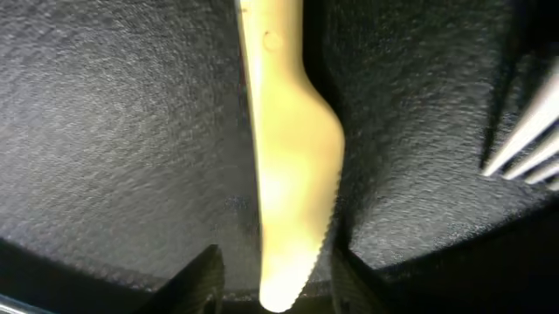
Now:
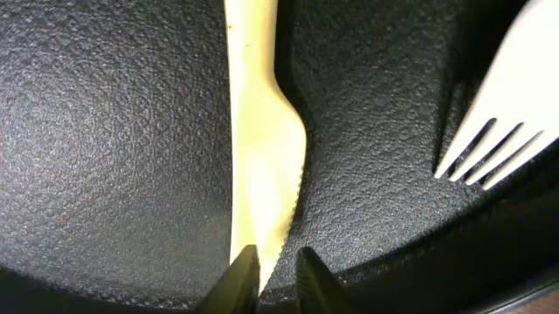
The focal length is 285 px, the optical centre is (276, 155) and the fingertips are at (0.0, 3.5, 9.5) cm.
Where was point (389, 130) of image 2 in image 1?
[425, 118]
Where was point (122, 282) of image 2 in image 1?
[142, 271]
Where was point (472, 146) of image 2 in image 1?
[541, 138]
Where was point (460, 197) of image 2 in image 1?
[517, 198]
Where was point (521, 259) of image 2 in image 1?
out of view
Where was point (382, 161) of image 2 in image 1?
[414, 156]
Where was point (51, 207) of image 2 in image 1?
[66, 201]
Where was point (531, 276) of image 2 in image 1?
out of view
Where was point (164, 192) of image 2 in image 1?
[169, 188]
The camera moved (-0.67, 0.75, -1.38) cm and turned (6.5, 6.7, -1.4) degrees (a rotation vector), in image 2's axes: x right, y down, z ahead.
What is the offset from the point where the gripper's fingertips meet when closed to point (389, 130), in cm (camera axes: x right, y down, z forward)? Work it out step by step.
Match in image 1: (425, 118)
Lens distortion: small
With the camera's turn undone = (425, 118) rotated by (-6.5, -6.7, 1.4) degrees = (384, 155)
Parallax in y = 155 - 130 = 25 px
Pixels from centre = 155 - 155 = 0 px
Depth = (focal length · move down - pixels from centre · move ahead) / parallax = (285 · 0.75 - 0 · (-1.38)) / 25 = (213.75 - 0) / 25 = 213.75 / 25 = 8.6 cm
Right of the camera = (x - centre x) · depth / focal length = (389 - 276) · 8.6 / 285 = 3.4 cm
Down from the camera = (y - centre y) · depth / focal length = (130 - 155) · 8.6 / 285 = -0.8 cm
Offset = (right, down, depth) - fingertips = (3.4, -0.8, 8.6) - (0.0, 3.5, 9.5) = (3.4, -4.3, -0.9) cm
Would the fingertips close on that exact spot? no
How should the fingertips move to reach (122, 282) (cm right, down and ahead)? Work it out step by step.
Match in image 1: (142, 271)
Lens distortion: small
With the camera's turn undone = (142, 271) rotated by (-6.5, -6.7, 1.4) degrees = (86, 316)
Parallax in x = 86 - 122 = -36 px
Pixels from centre = 86 - 276 = -190 px
Depth = (focal length · move right - pixels from centre · move ahead) / parallax = (285 · (-0.67) - (-190) · (-1.38)) / (-36) = (-190.95 - 262.2) / (-36) = -453.15 / (-36) = 12.6 cm
Right of the camera = (x - centre x) · depth / focal length = (122 - 276) · 12.6 / 285 = -6.8 cm
Down from the camera = (y - centre y) · depth / focal length = (282 - 155) · 12.6 / 285 = 5.6 cm
Offset = (right, down, depth) - fingertips = (-6.8, 5.6, 12.6) - (0.0, 3.5, 9.5) = (-6.8, 2.1, 3.1) cm
Would the fingertips close on that exact spot? no
